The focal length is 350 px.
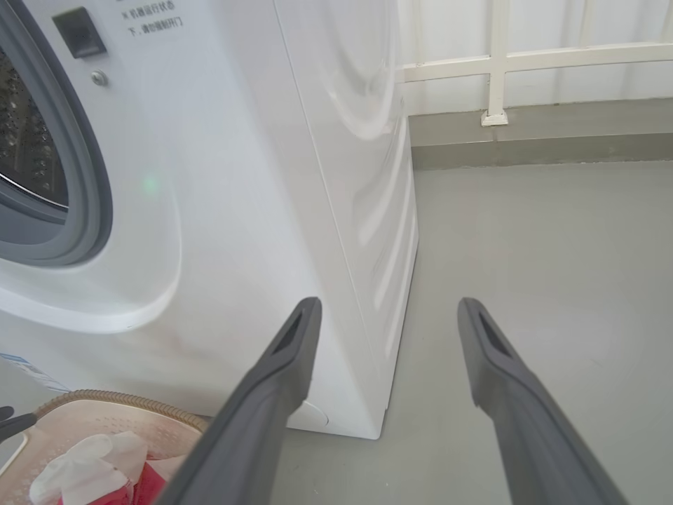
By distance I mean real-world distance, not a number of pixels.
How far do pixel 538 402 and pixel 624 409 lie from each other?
501 mm

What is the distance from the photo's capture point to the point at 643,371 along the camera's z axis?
421 mm

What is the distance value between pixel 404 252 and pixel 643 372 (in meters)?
0.395

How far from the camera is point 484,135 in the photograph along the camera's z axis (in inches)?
37.67

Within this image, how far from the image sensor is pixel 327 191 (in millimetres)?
265

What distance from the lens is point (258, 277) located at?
0.264m

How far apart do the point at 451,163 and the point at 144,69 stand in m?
0.929

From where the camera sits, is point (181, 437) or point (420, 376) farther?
point (420, 376)

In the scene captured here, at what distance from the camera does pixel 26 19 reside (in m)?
0.209

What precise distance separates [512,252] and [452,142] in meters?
0.427

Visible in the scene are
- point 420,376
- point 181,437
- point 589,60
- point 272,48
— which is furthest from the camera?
point 589,60

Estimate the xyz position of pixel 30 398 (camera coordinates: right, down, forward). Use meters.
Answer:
(-0.572, 0.274, 0.665)

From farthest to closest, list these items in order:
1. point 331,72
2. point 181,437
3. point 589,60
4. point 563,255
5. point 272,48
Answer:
point 589,60, point 563,255, point 181,437, point 331,72, point 272,48

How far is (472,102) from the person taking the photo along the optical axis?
107.9 cm

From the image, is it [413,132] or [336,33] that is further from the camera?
[413,132]

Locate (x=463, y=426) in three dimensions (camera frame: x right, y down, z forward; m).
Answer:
(0.170, 0.235, 0.431)

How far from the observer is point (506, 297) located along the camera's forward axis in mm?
588

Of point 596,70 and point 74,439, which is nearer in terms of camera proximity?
point 74,439

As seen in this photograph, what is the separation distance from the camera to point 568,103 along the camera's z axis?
1.028 metres

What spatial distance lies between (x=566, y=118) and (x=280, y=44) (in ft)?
3.462

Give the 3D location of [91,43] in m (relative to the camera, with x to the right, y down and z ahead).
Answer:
(-0.132, -0.113, 0.205)

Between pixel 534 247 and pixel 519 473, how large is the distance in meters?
0.718

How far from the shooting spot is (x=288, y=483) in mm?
425
